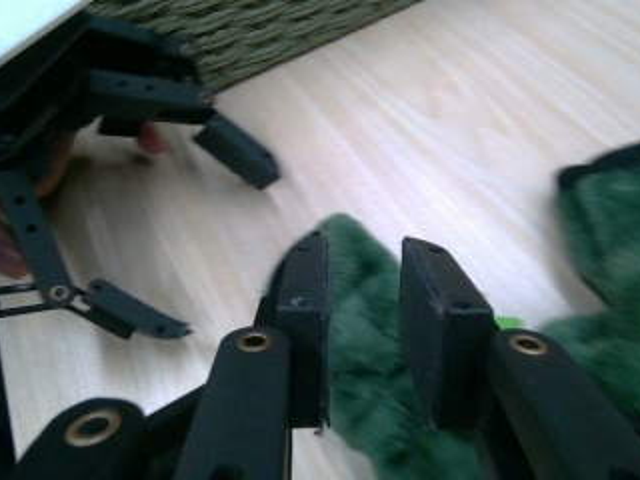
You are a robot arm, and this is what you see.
The spot at (393, 57) vs the spot at (145, 277), which is nearer the lens?

The spot at (145, 277).

I'm trying to figure out if the spot at (301, 145) or the spot at (489, 425) is closer to the camera. Which?

The spot at (489, 425).

Is it the case that the spot at (379, 303) lies farther from the camera than the spot at (469, 337)? Write 1 for yes and 0 for no.

1

What depth would a depth sensor at the camera report for the spot at (93, 129), in centimeters? No need to be exact.

26 cm.

Find the real distance, not the image one, between the spot at (379, 303) and the spot at (93, 129). Report lengths in centimeters. No need to be exact.

21 cm.

Judging from the image, how far is the spot at (301, 145) from the spot at (469, 337), in centimeters? No need to be exact.

18 cm.

